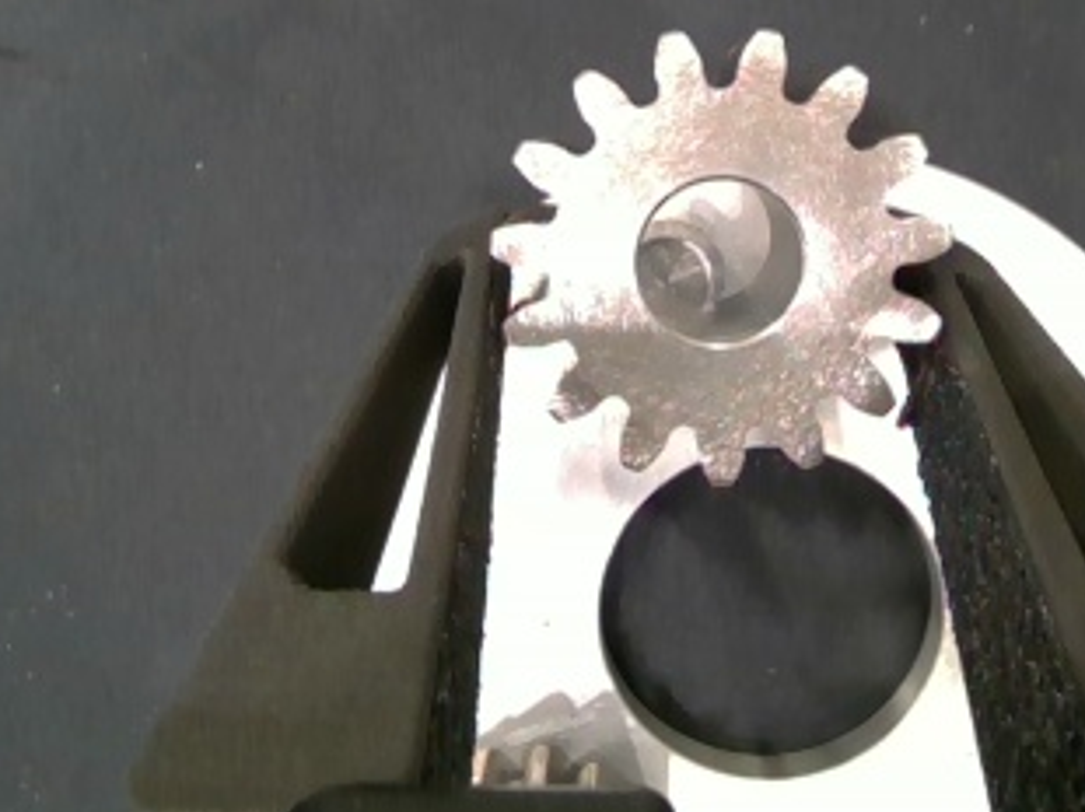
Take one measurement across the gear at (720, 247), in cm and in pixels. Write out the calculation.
True size ≈ 3.9 cm
Edges: (672, 35), (766, 444)
Size in pixels = sqrt((766 - 672)^2 + (444 - 35)^2) = 420 px
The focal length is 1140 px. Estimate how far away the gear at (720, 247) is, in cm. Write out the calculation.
Depth = focal length * true size / size in pixels = 1140 * 3.9 / 420 = 10.6 cm
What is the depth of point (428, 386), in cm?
10.0
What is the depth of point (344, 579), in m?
0.084
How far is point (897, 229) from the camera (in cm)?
10.5
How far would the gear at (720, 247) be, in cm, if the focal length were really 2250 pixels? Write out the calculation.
Depth = focal length * true size / size in pixels = 2250 * 3.9 / 420 = 20.9 cm
